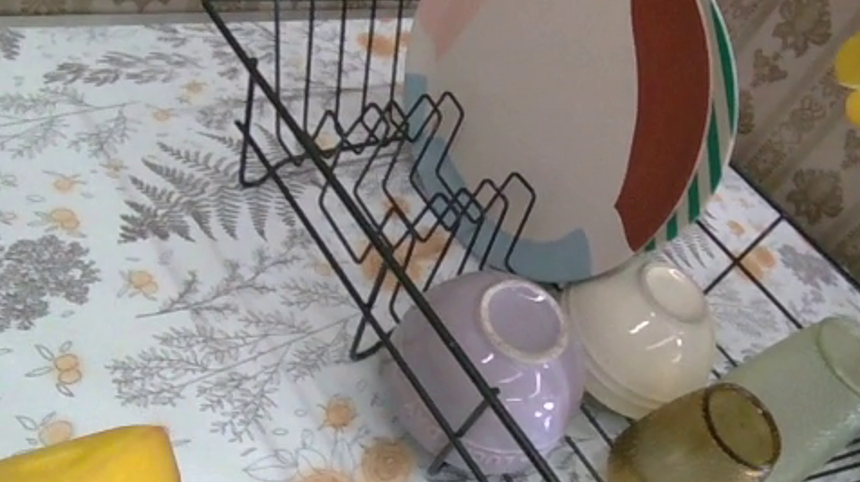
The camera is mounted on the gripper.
The TCP must translate sideways to align with the green-striped plate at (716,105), by 108 millimetres right.
Measured along the approach axis, the fingertips are short of the pale-green cup at (822,385) by 234 millimetres.
The remaining forward travel before the fingers are even with the amber cup at (696,448) is 200 millimetres.
